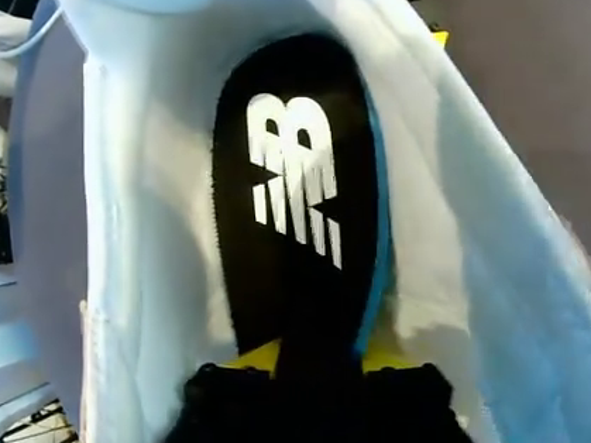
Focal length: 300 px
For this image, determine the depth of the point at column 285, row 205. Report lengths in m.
Roughly 0.09 metres.

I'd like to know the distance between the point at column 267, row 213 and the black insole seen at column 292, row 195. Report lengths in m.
Roughly 0.01 metres.

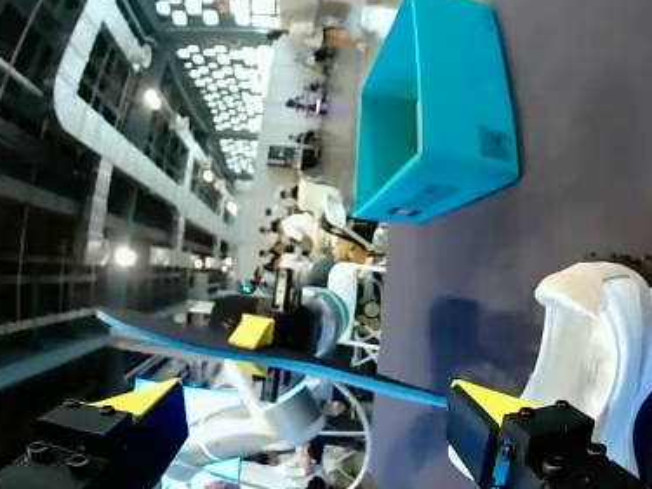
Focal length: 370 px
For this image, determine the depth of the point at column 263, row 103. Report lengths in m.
Roughly 7.27 metres.

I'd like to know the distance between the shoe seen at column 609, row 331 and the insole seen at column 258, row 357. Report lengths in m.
Roughly 0.22 metres.

